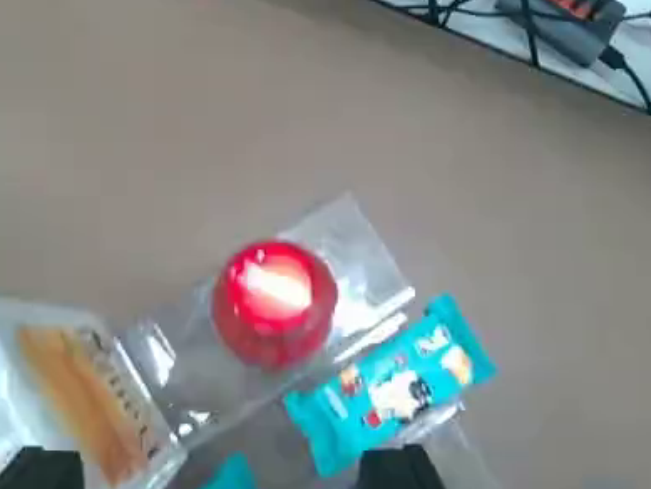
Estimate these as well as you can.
<question>How far is it from the spot at pixel (x=616, y=377) over to the spot at pixel (x=315, y=298)? Measure in cm. Reply in plain English.</question>
<answer>The spot at pixel (x=315, y=298) lies at a distance from the spot at pixel (x=616, y=377) of about 41.8 centimetres.</answer>
<question>Which sits further from the lens, the spot at pixel (x=337, y=238) or the spot at pixel (x=601, y=481)? Reply in plain English.</question>
<answer>For the spot at pixel (x=601, y=481) versus the spot at pixel (x=337, y=238), the deeper object is the spot at pixel (x=601, y=481).</answer>
<question>Is the spot at pixel (x=2, y=265) less than 120 centimetres from the camera? True or false?</question>
<answer>true</answer>
<question>What distance is the spot at pixel (x=315, y=298) from the camera at? Measure in cm. Reply in plain English.</question>
<answer>In this image, the depth of the spot at pixel (x=315, y=298) is roughly 19.6 centimetres.</answer>
<question>Q: distance between the spot at pixel (x=337, y=238) and the spot at pixel (x=467, y=466)? Measure in cm. Reply in plain English.</question>
<answer>As the crow flies, the spot at pixel (x=337, y=238) to the spot at pixel (x=467, y=466) is 24.4 centimetres.</answer>
<question>Depth to the spot at pixel (x=646, y=394), please. Measure in cm. Reply in plain English.</question>
<answer>Along the camera's viewing axis, the spot at pixel (x=646, y=394) is 53.1 centimetres out.</answer>
<question>Quick check: how far is the spot at pixel (x=646, y=394) from the spot at pixel (x=2, y=265)? Measure in cm. Reply in plain English.</question>
<answer>The segment joining the spot at pixel (x=646, y=394) and the spot at pixel (x=2, y=265) has a length of 52.5 centimetres.</answer>
<question>At what distance from the camera does the spot at pixel (x=616, y=377) appear? Measure in cm. Reply in plain English.</question>
<answer>The spot at pixel (x=616, y=377) lies at roughly 53.1 centimetres from the camera.</answer>
